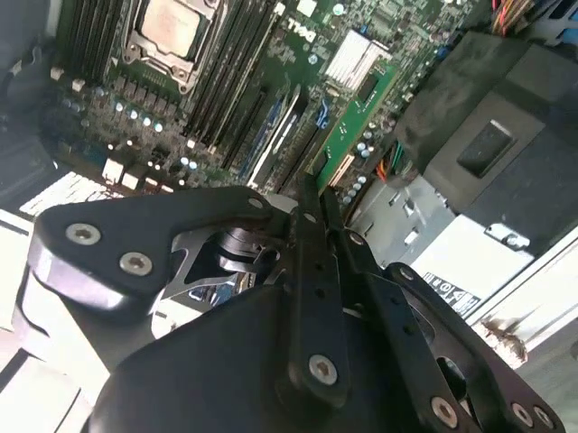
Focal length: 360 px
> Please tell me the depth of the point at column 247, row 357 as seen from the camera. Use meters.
0.069 meters
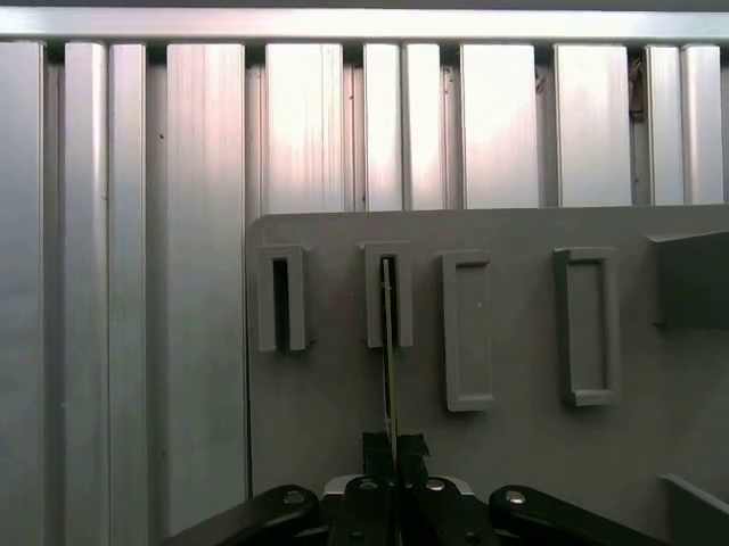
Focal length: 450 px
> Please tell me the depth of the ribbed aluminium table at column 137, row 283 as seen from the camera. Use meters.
0.178 meters
